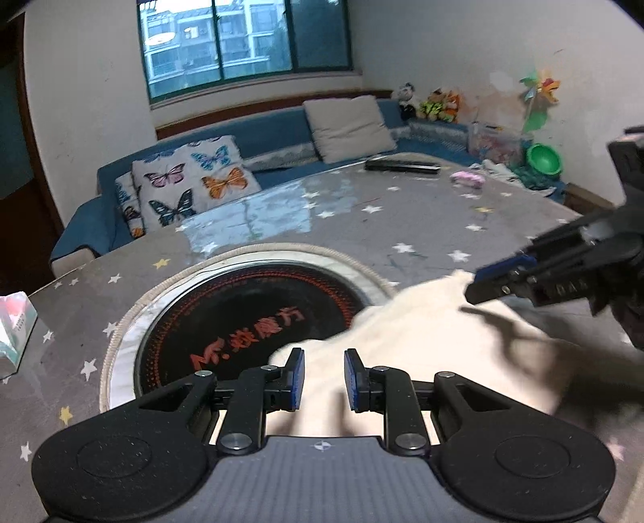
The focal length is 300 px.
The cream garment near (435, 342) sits 8 inches from the camera.
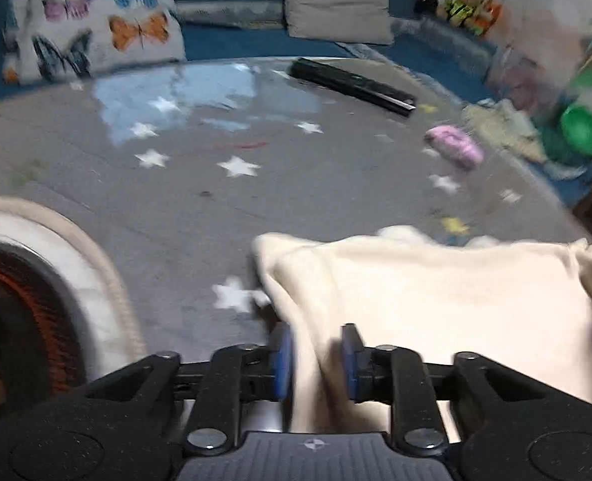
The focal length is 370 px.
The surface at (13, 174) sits 10 inches from the camera.
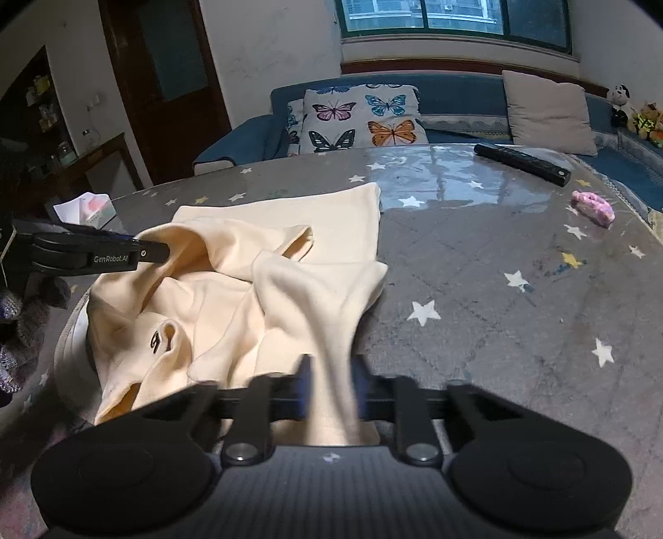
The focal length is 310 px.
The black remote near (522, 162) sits 14 inches from the camera.
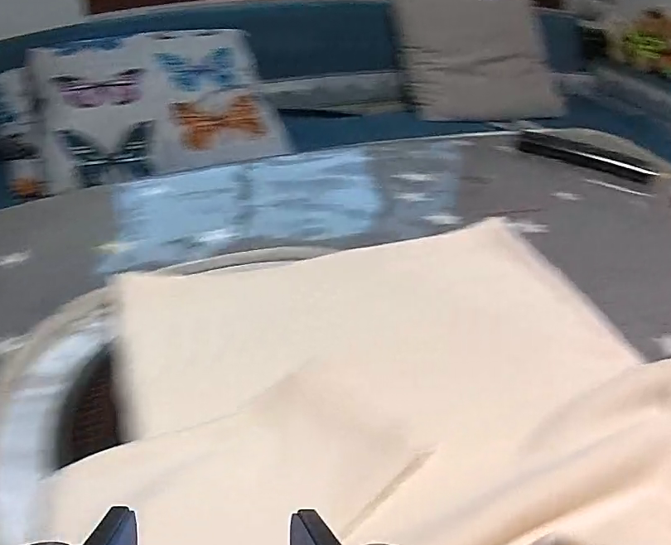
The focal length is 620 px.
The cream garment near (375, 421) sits 11 inches from the camera.
